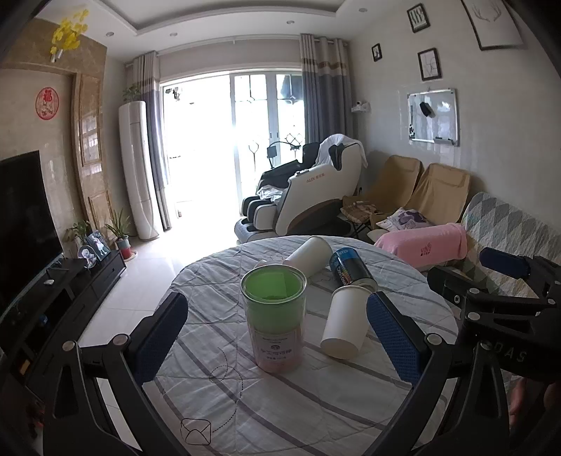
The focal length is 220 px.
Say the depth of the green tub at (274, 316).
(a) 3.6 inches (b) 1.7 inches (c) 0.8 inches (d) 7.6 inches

d

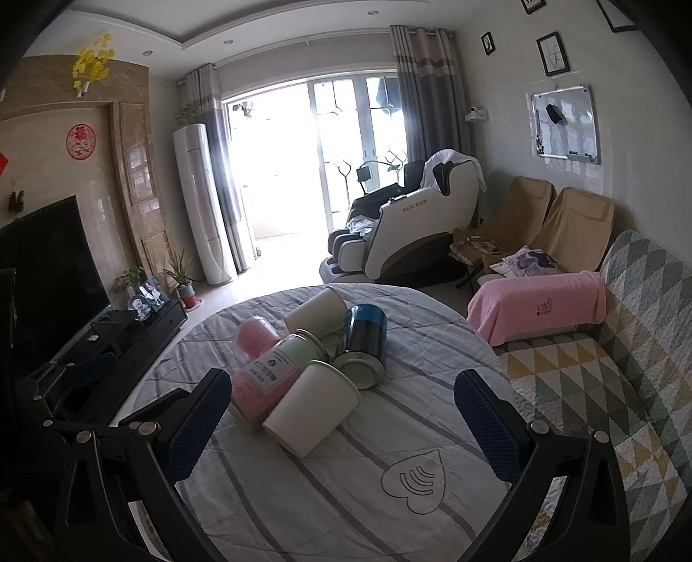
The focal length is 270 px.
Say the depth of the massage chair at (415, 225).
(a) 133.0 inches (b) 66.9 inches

b

